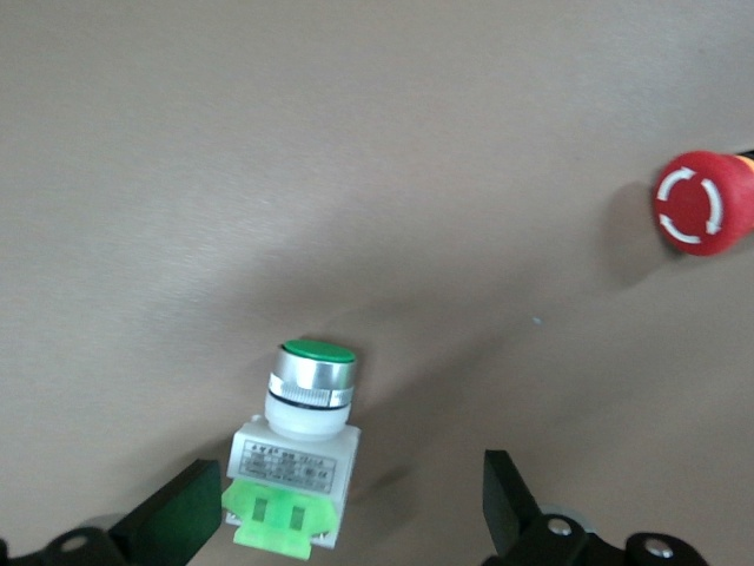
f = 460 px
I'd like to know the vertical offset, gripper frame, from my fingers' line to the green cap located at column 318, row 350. 4.2 cm up
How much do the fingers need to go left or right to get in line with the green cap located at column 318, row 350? 1.1 cm to the left
